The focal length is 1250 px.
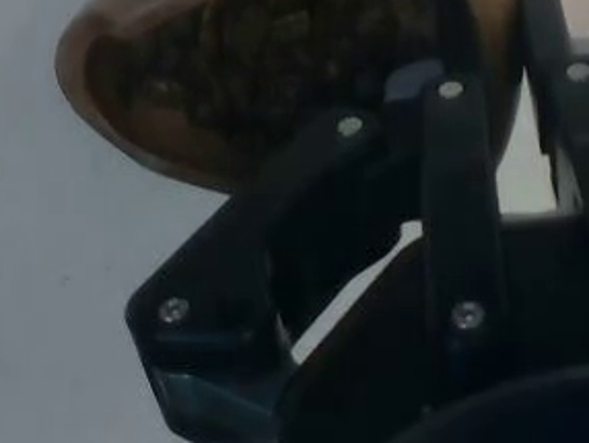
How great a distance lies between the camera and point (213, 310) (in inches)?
6.08

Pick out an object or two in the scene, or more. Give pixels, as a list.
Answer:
- cup (272, 27)

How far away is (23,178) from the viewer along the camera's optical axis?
441 millimetres

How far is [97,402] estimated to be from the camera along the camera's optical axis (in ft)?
1.65

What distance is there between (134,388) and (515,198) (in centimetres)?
16.7

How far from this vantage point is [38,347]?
48.4cm

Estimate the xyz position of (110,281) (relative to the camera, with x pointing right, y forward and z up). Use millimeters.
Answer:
(-68, 468, -22)

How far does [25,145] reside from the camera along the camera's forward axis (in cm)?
43.3

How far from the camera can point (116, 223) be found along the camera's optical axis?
1.489ft

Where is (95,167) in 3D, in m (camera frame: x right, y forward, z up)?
(-0.069, 0.440, 0.019)

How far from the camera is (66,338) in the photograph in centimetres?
48.2

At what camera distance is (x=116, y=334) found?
0.48 metres
